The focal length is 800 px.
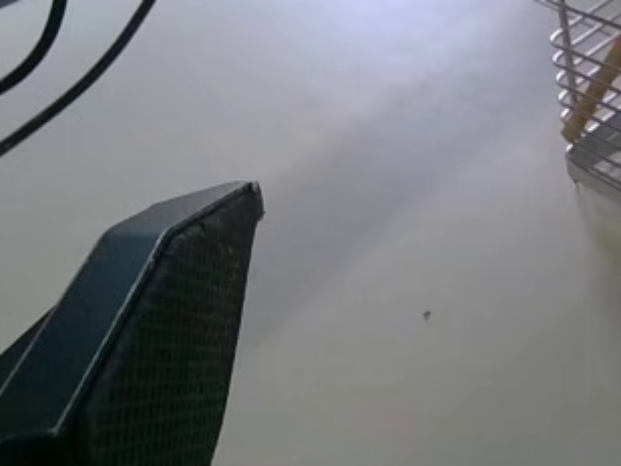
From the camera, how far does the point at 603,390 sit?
11.31 inches

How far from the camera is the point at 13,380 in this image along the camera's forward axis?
0.217 ft

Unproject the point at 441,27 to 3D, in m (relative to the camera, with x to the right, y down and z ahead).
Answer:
(0.086, -0.135, 0.504)

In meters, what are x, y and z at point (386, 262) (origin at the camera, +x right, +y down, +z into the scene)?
(0.036, 0.013, 0.367)

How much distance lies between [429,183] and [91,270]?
33.1 cm

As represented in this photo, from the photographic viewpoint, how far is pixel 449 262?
14.01 inches

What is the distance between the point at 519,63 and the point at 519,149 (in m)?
0.08

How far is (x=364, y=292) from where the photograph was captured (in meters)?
0.36

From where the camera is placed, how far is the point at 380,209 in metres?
0.39

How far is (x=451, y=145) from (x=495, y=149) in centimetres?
2.5

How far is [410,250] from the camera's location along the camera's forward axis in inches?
14.48

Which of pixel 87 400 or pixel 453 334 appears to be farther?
pixel 453 334

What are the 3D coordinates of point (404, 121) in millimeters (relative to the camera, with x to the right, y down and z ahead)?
(54, -63, 440)

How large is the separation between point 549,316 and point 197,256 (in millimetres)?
262

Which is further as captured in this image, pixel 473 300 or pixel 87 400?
pixel 473 300

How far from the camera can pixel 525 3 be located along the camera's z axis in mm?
496

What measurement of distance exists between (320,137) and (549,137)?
13.0 cm

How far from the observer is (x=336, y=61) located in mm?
506

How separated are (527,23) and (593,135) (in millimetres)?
151

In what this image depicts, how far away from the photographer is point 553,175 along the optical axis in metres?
0.37
